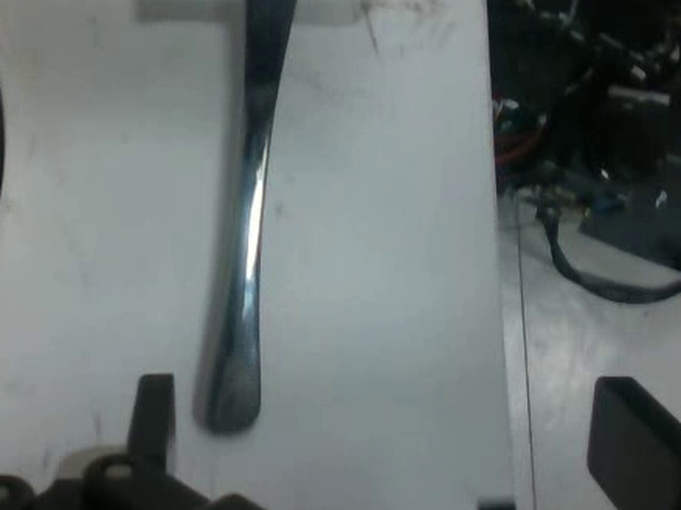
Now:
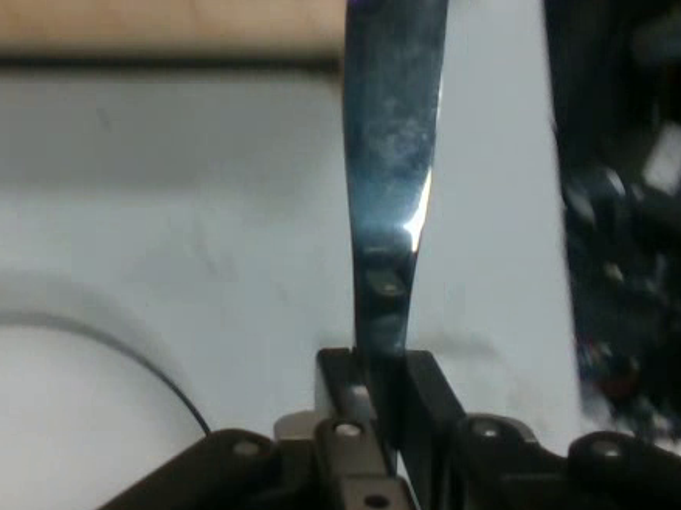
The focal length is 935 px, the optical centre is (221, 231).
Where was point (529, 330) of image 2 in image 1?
out of view
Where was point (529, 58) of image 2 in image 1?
out of view
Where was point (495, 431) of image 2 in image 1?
on the gripper
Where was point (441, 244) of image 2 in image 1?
out of view
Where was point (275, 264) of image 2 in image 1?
out of view
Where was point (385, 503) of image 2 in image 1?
on the gripper
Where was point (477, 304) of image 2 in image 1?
out of view
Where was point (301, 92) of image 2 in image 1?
out of view
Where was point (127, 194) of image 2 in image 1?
out of view
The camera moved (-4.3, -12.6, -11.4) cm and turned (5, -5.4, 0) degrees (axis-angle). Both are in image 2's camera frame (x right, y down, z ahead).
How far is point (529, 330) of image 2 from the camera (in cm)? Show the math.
Same point in image 1: out of view, so can't triangulate
Depth ~ 40.4 cm
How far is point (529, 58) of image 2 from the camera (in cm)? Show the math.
Same point in image 1: out of view, so can't triangulate
Depth ~ 39.5 cm
